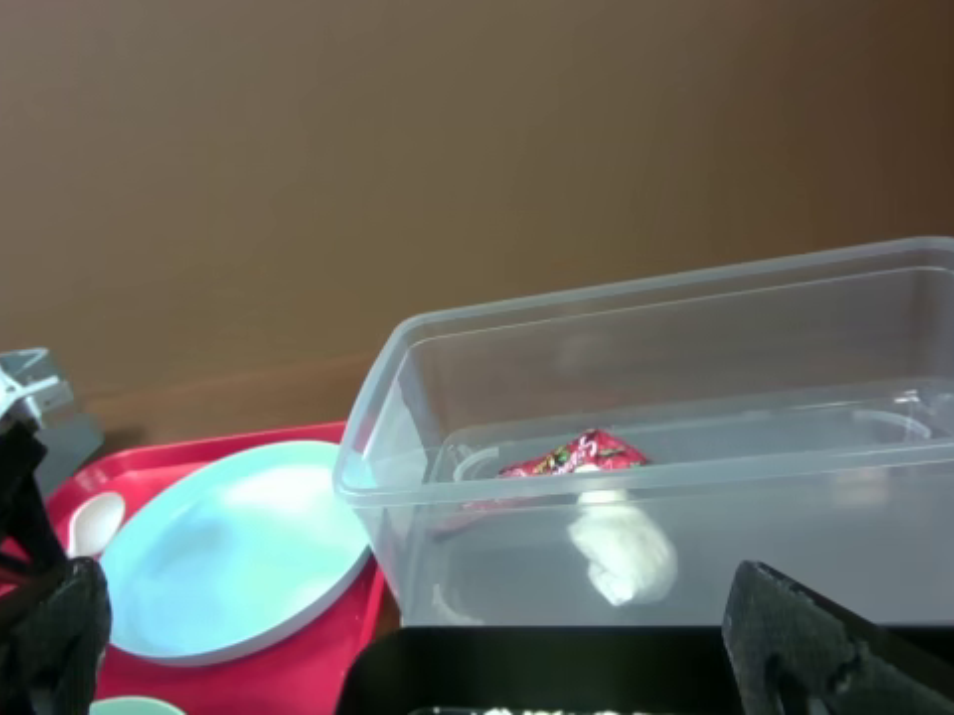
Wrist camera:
how much do we shift the wrist sideways to center the fingers on the plate @ (x=235, y=557)
A rough figure will do. Answer: Taken left-right from the claw, the plate @ (x=235, y=557) is located 114 millimetres to the left.
How far must I push the gripper forward so the fingertips line up with the plate @ (x=235, y=557)? A rough figure will do. Answer: Measured along the approach axis, the fingertips are short of the plate @ (x=235, y=557) by 237 millimetres.
